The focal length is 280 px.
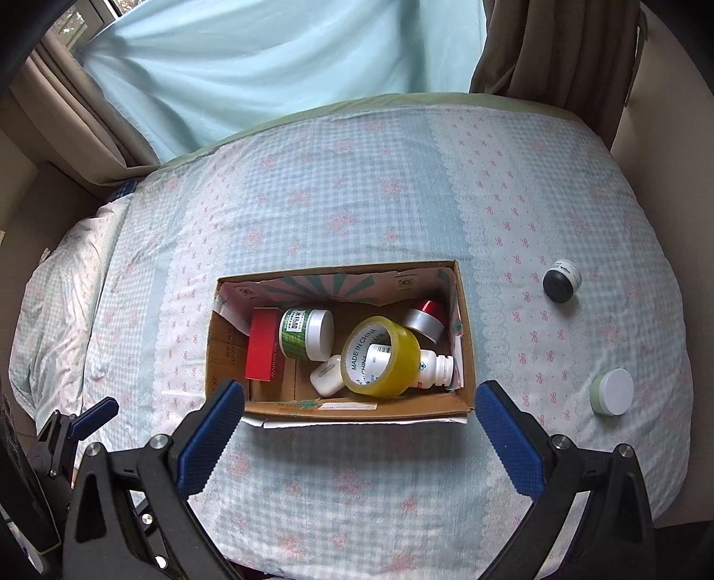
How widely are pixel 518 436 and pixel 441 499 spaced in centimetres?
30.8

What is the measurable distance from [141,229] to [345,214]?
632 millimetres

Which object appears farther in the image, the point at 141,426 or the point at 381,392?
the point at 141,426

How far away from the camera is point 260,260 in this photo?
1.505 ft

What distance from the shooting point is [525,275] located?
36.1 cm

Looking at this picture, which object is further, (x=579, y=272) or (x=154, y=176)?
(x=154, y=176)

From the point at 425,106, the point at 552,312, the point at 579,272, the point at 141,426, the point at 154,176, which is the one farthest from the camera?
the point at 154,176

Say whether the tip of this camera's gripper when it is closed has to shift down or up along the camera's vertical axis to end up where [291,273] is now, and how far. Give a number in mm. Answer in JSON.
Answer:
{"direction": "up", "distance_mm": 77}

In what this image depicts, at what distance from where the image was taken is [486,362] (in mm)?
341

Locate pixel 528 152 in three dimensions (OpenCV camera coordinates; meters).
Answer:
(0.360, -0.321, 0.423)

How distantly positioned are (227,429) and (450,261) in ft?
0.896

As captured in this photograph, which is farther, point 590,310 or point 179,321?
point 179,321

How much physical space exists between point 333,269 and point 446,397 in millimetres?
200

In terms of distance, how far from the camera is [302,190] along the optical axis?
0.491 meters

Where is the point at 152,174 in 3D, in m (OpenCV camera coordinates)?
(-0.740, -0.477, 0.701)

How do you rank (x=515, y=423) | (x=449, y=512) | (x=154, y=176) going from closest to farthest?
(x=515, y=423) < (x=449, y=512) < (x=154, y=176)

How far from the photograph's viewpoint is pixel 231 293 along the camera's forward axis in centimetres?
36.5

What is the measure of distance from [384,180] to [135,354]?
2.122 ft

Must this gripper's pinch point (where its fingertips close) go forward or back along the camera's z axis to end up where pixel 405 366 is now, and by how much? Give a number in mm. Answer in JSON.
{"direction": "forward", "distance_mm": 162}

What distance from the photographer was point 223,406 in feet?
0.299

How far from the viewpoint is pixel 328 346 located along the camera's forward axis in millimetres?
360

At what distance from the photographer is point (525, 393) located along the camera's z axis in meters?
0.312

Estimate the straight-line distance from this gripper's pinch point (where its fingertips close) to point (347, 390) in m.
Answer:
0.246

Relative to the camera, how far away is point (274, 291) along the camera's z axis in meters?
0.365

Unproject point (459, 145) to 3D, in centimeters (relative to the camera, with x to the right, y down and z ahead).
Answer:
(20.9, -32.6, 45.8)

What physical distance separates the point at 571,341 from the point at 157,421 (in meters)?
0.744

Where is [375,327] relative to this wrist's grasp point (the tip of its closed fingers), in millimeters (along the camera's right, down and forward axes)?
(22, -10, 206)
